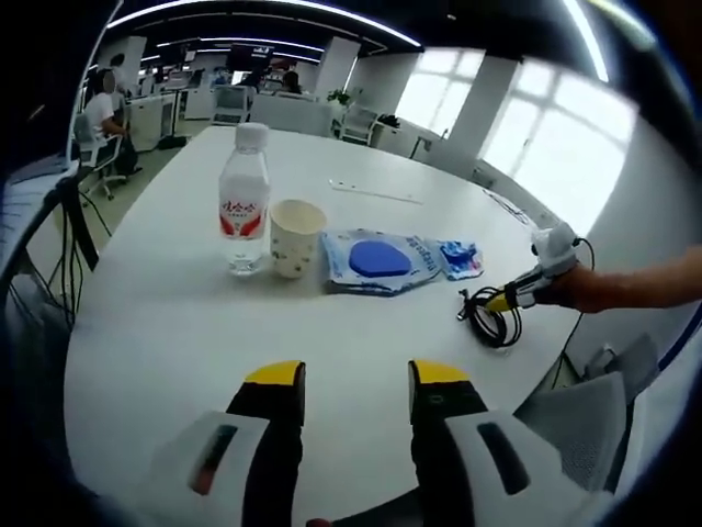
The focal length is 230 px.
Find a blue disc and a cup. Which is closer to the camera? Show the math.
Blue disc: at (371, 258), depth ≈ 35.2 cm
Cup: at (298, 222), depth ≈ 26.6 cm
Compare the depths: 26.6 < 35.2
Closer to the camera: cup
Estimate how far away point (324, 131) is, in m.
1.08
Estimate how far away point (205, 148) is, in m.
0.53
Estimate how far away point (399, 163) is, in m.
1.03
